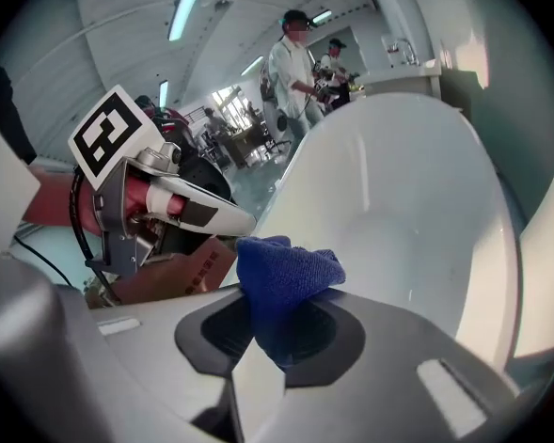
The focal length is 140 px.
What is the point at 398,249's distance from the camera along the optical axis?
0.53 metres

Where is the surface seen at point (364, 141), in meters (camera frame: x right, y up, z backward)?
(0.448, 0.402, -0.593)

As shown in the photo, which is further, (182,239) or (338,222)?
(338,222)

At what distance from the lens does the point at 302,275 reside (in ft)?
0.27

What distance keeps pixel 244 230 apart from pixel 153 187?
0.09m

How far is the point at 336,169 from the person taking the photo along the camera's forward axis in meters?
0.69

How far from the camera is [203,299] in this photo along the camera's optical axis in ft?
0.23

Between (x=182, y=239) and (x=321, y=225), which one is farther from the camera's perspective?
(x=321, y=225)

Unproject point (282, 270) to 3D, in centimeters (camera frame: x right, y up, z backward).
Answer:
(0.3, -3.0, -8.3)

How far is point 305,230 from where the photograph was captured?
0.58m

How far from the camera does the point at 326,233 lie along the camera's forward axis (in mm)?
696

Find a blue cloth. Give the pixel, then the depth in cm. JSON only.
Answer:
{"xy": [284, 276], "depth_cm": 8.2}

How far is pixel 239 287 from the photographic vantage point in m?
0.09

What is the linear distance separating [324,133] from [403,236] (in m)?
0.65

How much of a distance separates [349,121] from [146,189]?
0.85 m

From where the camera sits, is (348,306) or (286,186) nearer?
(348,306)

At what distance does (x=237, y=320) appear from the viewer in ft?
0.25

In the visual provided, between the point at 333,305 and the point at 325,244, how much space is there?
66.2cm
